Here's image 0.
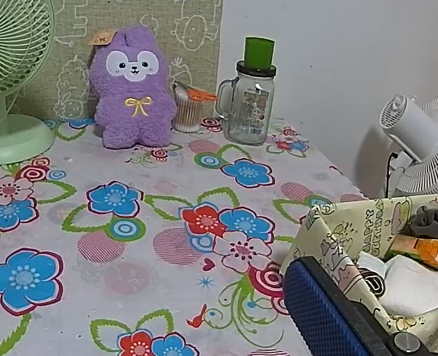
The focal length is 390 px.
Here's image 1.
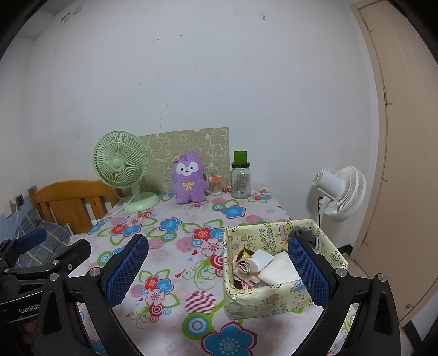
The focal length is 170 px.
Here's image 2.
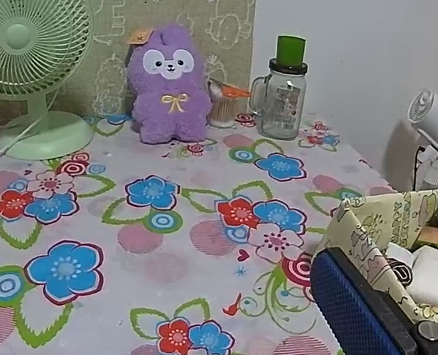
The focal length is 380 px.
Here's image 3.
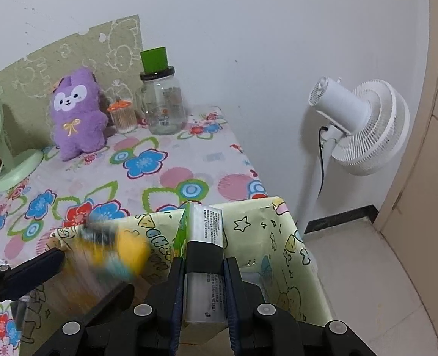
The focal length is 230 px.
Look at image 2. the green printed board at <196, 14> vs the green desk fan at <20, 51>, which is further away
the green printed board

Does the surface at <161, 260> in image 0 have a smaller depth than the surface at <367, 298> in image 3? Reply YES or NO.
YES

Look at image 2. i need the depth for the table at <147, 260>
around 40cm

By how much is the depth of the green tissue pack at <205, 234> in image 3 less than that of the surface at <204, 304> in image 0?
25cm

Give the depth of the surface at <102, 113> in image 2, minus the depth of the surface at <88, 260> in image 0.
35cm

